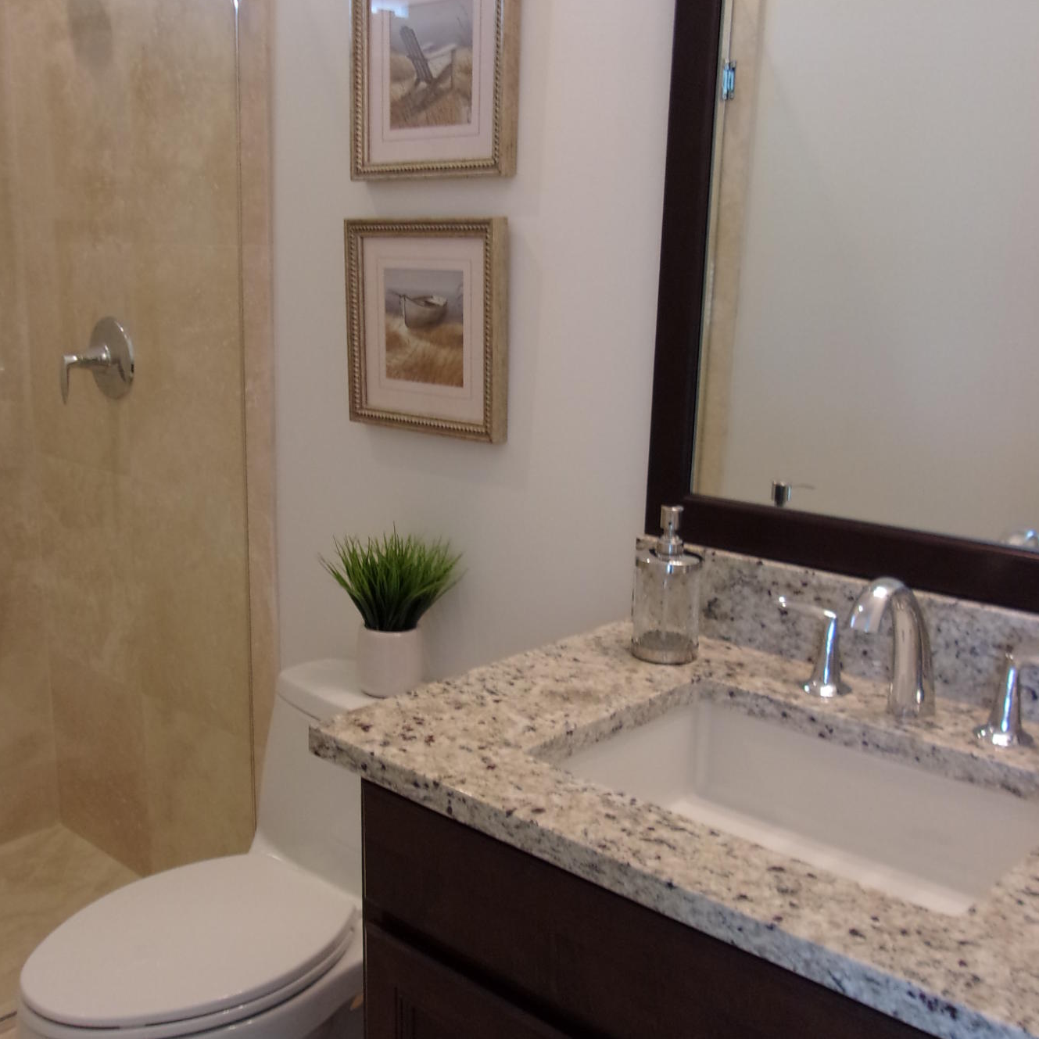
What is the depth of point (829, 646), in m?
1.359
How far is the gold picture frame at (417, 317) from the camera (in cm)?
183.0
